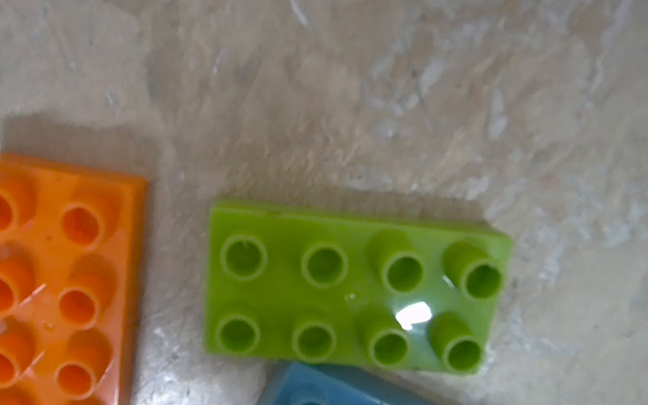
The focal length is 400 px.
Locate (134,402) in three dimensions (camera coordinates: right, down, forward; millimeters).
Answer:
(-45, 45, 88)

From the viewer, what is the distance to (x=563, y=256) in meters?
0.094

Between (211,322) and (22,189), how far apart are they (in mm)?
41

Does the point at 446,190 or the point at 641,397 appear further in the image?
the point at 641,397

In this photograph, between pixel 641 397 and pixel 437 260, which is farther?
pixel 641 397

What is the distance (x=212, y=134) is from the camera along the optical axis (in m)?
0.077

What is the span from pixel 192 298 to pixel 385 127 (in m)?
0.052

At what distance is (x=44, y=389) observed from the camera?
7.4 cm

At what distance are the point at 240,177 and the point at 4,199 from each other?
0.138ft

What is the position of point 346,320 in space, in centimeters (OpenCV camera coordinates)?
(0.4, 2.2, 7.8)

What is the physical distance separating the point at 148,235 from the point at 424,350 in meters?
0.061

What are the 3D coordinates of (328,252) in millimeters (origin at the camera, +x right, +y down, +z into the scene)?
(0, 9, 75)

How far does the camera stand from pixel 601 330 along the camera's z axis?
0.328 ft

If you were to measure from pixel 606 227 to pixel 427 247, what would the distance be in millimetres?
44

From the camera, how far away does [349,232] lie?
7.5 cm

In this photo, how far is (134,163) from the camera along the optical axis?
7.6 centimetres

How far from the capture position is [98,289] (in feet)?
0.227

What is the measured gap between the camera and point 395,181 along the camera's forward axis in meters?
0.084

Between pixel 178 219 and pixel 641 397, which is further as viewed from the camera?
pixel 641 397

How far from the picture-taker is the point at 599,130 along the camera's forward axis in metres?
0.088

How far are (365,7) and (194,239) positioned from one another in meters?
0.053
